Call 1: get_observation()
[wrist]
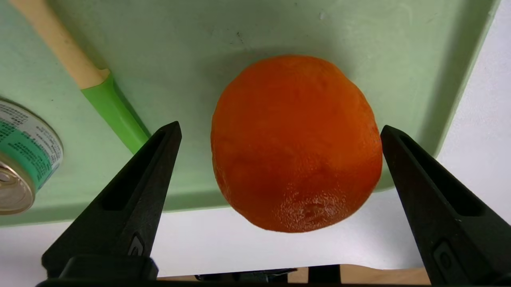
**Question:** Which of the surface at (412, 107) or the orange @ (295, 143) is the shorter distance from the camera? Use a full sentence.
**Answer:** Of the surface at (412, 107) and the orange @ (295, 143), the camera is closer to the orange @ (295, 143).

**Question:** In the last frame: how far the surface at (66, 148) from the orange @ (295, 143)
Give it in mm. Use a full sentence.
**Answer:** The Euclidean distance from the surface at (66, 148) to the orange @ (295, 143) measures 162 millimeters.

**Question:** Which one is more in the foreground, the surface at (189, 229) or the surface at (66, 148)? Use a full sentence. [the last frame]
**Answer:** Of the surface at (189, 229) and the surface at (66, 148), nearest the camera position is the surface at (66, 148).

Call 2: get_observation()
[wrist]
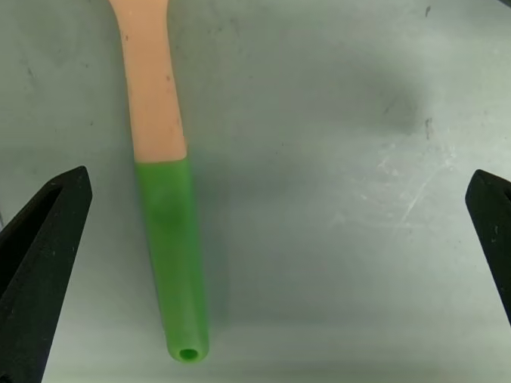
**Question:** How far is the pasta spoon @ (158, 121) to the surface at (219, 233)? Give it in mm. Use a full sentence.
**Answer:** From the pasta spoon @ (158, 121) to the surface at (219, 233) it is 45 millimeters.

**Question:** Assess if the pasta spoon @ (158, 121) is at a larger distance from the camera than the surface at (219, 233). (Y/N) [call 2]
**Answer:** N

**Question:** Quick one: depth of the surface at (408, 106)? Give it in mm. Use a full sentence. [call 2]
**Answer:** From where the picture was taken, the surface at (408, 106) is about 141 millimeters away.

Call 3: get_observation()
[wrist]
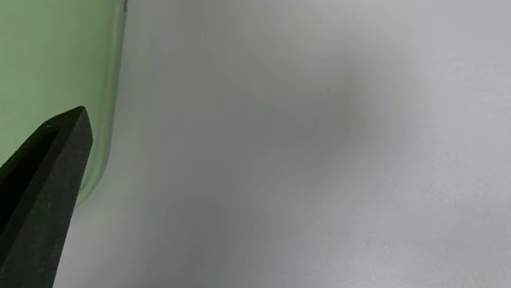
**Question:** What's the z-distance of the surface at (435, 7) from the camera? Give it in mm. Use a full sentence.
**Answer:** From the lens, the surface at (435, 7) is about 245 millimeters away.

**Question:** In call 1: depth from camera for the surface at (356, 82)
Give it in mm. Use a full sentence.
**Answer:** The image puts the surface at (356, 82) at a depth of 139 millimeters.

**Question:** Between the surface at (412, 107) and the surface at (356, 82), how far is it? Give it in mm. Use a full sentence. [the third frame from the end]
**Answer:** The surface at (356, 82) and the surface at (412, 107) sit about 40 millimeters from each other.

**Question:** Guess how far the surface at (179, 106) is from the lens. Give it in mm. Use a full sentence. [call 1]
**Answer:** The surface at (179, 106) has a depth from the camera of 149 millimeters.

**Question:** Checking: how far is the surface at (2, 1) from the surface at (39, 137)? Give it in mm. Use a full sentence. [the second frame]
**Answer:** The distance of the surface at (2, 1) from the surface at (39, 137) is about 36 millimeters.

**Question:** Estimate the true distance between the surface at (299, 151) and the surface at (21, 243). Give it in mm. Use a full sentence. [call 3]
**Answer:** The distance of the surface at (299, 151) from the surface at (21, 243) is about 175 millimeters.

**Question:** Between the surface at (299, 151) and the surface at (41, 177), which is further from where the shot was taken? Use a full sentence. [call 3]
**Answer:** Of the two, the surface at (41, 177) and the surface at (299, 151), the farther is the surface at (299, 151).

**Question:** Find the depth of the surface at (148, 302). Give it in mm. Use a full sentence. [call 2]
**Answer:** The estimated depth of the surface at (148, 302) from the camera is 163 millimeters.

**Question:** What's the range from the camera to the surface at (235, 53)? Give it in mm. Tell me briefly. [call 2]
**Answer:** The depth of the surface at (235, 53) is 130 millimeters.

